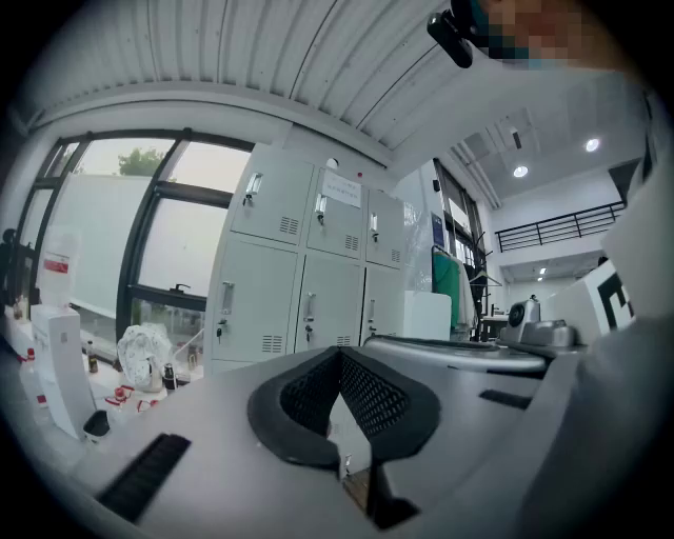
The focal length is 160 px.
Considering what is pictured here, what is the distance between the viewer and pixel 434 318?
35.57 inches

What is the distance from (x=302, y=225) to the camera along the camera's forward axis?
2.070 ft

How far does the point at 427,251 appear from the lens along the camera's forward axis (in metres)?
1.165

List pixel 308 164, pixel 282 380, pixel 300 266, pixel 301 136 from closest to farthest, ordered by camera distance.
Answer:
pixel 282 380
pixel 300 266
pixel 308 164
pixel 301 136

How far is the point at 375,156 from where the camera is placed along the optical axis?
1506 millimetres

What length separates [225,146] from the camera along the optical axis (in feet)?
3.779

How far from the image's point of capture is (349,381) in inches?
3.61

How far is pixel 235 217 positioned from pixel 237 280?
0.760 ft

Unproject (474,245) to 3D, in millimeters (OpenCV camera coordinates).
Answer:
(1532, -250, 1462)

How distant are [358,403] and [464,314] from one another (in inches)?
61.34

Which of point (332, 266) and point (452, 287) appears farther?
point (452, 287)

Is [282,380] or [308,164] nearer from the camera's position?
[282,380]

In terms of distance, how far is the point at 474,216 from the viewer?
4147 millimetres

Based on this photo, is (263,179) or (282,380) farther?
(263,179)

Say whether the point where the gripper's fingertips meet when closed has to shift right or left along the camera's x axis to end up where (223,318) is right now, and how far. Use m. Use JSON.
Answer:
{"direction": "left", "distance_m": 0.392}

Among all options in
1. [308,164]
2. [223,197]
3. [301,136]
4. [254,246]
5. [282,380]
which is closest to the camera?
[282,380]

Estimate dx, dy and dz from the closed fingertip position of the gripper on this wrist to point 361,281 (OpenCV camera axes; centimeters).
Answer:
(10.1, 1.0, 61.9)

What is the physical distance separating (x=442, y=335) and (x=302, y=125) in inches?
84.75

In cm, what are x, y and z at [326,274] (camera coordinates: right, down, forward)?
(-4.6, 2.6, 65.3)

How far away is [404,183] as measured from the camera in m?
1.791

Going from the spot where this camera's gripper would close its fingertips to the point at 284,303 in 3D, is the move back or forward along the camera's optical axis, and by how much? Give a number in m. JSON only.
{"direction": "forward", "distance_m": 0.450}

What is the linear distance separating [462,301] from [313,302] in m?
1.346

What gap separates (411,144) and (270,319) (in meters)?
1.979

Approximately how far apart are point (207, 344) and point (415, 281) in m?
1.179

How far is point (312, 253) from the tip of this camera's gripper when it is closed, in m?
0.550

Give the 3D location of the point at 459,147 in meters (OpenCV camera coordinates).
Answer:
(3.133, -3.108, 2.914)

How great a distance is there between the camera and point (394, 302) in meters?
0.809
